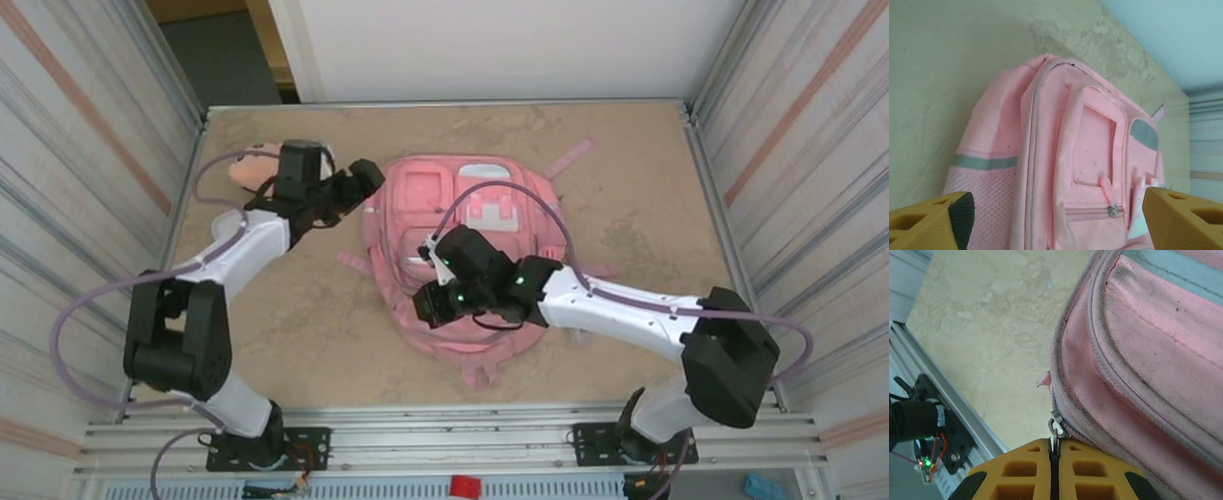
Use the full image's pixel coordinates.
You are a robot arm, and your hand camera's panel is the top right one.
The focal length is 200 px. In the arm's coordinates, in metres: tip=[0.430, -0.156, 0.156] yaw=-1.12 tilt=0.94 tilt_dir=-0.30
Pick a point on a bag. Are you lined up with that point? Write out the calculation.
Bag: at (1061, 155)
Going straight down, the gripper lands at: (956, 177)
Offset right in the image ≈ 0.058 m
Offset up in the image ≈ 0.021 m
Image right, in the arm's axes = (cos(yaw), sin(yaw)) = (cos(-1.12), sin(-1.12)) = (0.436, -0.900)
Image up, in the arm's axes = (-sin(yaw), cos(yaw)) = (0.900, 0.436)
Move = offset right × image right + offset up × image up = 0.058 × (0.436, -0.900) + 0.021 × (0.900, 0.436) = (0.044, -0.043) m
Target = tip + move = (0.430, -0.156) + (0.044, -0.043) = (0.474, -0.199) m
Length of the move = √(0.044² + (-0.043)²) = 0.062 m
Lined up (within 0.02 m)? 0.062 ≥ 0.02, so no
